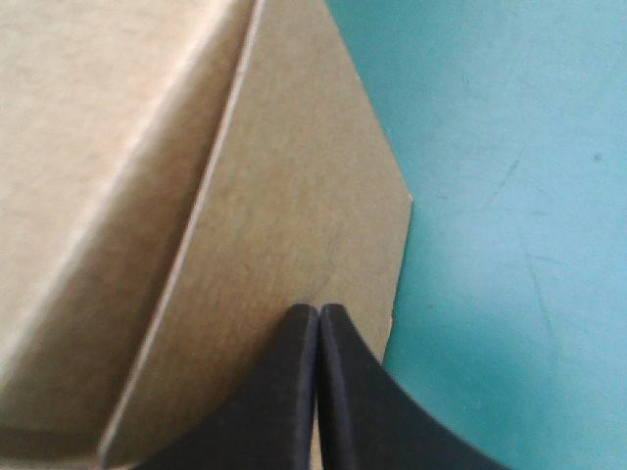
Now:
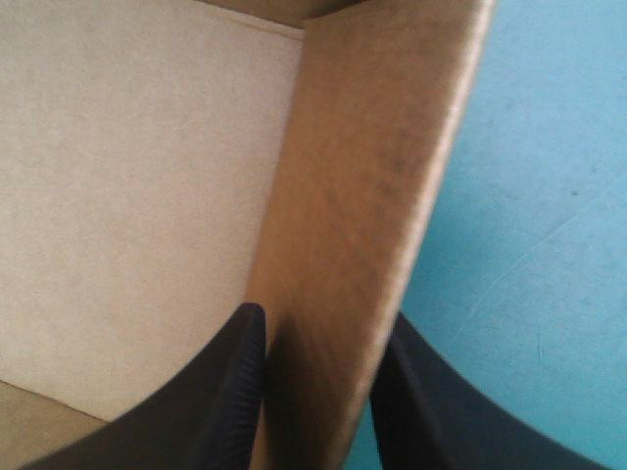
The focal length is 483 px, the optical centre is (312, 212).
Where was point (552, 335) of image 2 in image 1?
[468, 73]
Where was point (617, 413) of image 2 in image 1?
[519, 115]
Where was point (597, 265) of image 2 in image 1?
[489, 26]
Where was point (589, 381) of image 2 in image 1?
[495, 97]
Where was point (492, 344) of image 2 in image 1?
[431, 87]
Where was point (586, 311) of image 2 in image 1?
[487, 54]
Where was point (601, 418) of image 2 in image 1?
[508, 121]
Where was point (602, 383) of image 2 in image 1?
[504, 96]
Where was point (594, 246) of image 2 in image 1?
[486, 16]
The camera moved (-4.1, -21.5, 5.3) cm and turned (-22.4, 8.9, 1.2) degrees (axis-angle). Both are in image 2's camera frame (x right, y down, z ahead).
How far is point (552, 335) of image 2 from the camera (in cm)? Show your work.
Same point in image 1: (468, 73)
Lens distortion: small
With the camera's turn undone = (468, 73) rotated by (22.4, -8.9, -1.2) degrees = (407, -163)
Shift in y = -163 - 335 = -498 px
Pixels from centre = -163 - 212 = -375 px
Depth = (focal length * move down - pixels from centre * move ahead) / shift = (483 * (-21.5) - (-375) * 5.3) / (-498) = (-10384.5 - (-1987.5)) / (-498) = -8397 / (-498) = 16.9 cm
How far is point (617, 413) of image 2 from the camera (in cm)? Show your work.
Same point in image 1: (519, 115)
Lens distortion: small
With the camera's turn undone = (519, 115) rotated by (22.4, -8.9, -1.2) degrees = (457, -102)
Shift in y = -102 - 413 = -515 px
Pixels from centre = -102 - 212 = -314 px
Depth = (focal length * move down - pixels from centre * move ahead) / shift = (483 * (-21.5) - (-314) * 5.3) / (-515) = (-10384.5 - (-1664.2)) / (-515) = -8720.3 / (-515) = 16.9 cm
